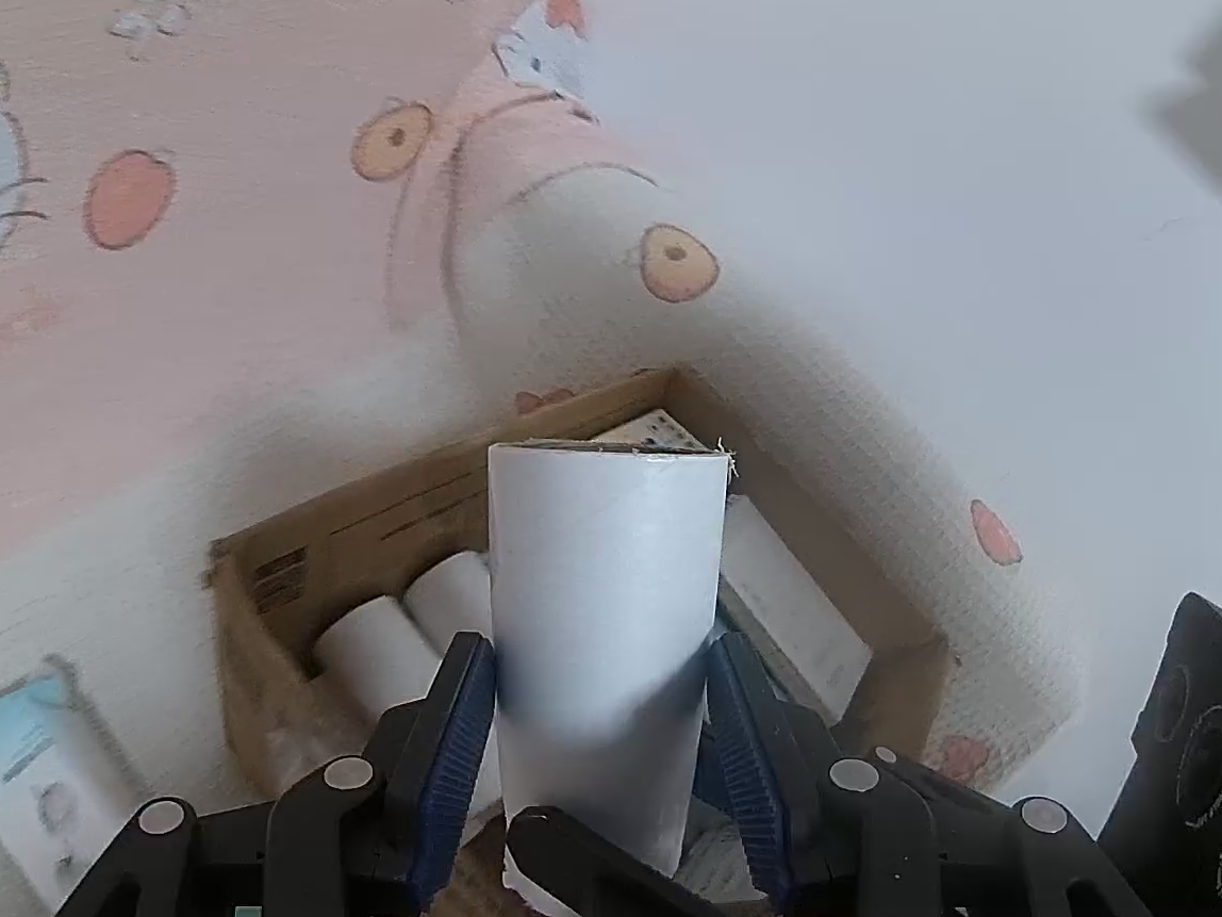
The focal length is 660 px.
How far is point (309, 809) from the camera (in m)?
0.070
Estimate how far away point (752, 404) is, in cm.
38.7
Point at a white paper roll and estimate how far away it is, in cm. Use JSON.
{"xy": [603, 545], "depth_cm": 10.8}
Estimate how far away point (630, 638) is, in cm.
11.1
